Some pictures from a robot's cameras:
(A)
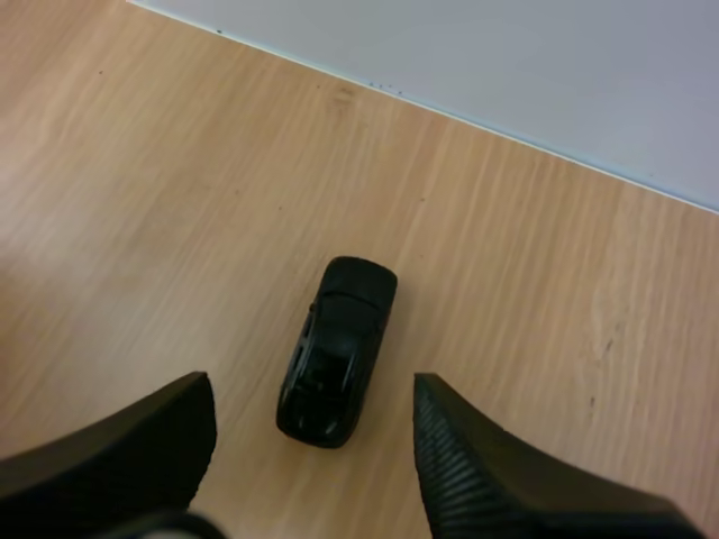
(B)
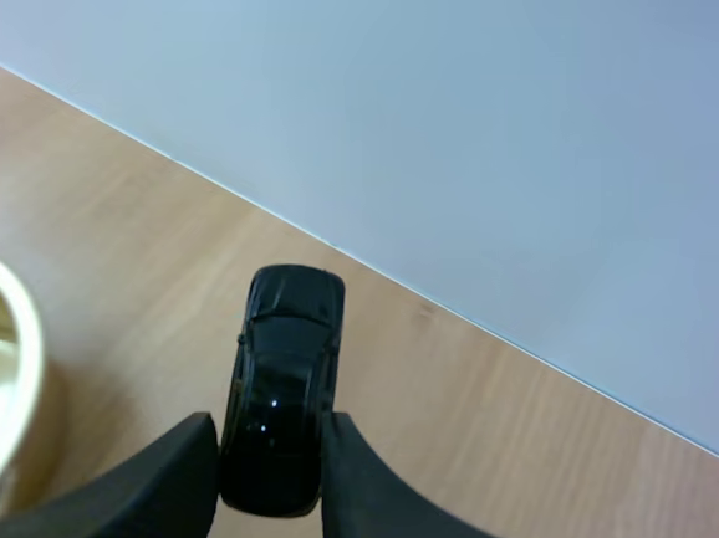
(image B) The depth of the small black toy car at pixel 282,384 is 5 in.
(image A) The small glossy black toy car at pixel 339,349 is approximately 1 in in width.
